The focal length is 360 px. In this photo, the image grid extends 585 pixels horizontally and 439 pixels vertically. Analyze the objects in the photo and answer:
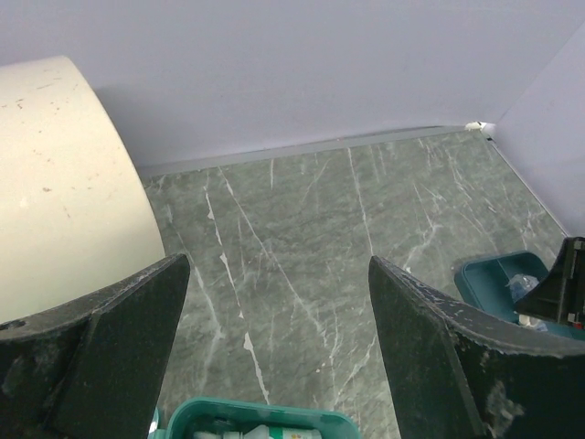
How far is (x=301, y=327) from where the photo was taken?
462 mm

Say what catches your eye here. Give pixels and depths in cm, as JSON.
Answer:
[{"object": "cream drum", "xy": [55, 183], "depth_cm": 25.1}]

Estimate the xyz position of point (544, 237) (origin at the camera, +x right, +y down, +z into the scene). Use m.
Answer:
(0.449, 0.027, 0.629)

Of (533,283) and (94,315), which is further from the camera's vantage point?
(533,283)

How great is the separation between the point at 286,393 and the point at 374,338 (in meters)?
0.136

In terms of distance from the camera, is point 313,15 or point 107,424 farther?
point 313,15

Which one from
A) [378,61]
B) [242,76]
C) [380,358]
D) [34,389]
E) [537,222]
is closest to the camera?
[34,389]

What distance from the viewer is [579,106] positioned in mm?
636

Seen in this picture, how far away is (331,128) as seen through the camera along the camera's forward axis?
0.657 meters

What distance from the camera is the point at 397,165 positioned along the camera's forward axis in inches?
25.93

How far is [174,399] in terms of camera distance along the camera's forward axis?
39.2 cm

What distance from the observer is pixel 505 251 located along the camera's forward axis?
1.952ft

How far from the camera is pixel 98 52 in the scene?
39.9 centimetres

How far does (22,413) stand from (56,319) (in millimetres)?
22

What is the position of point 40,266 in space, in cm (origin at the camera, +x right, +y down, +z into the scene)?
(-18.3, 3.3, 25.8)

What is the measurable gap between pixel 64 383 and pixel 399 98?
67.5cm

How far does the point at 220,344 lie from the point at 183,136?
12.39 inches

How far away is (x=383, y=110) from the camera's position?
664 millimetres
